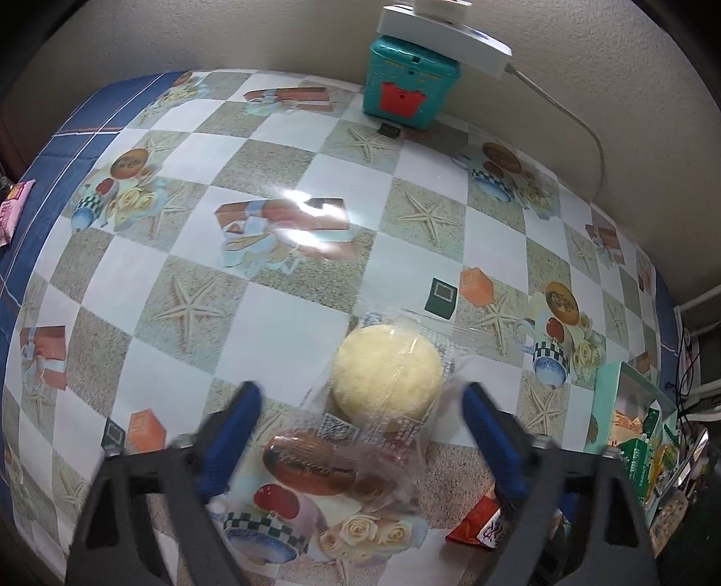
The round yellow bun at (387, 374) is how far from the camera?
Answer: About 0.121 meters.
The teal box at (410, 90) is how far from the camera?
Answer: About 0.191 meters.
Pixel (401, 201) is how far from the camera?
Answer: About 0.202 meters.
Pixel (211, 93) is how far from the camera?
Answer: About 0.213 meters.
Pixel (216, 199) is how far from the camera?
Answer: About 0.174 meters.
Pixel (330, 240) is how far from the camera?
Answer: About 0.180 meters.
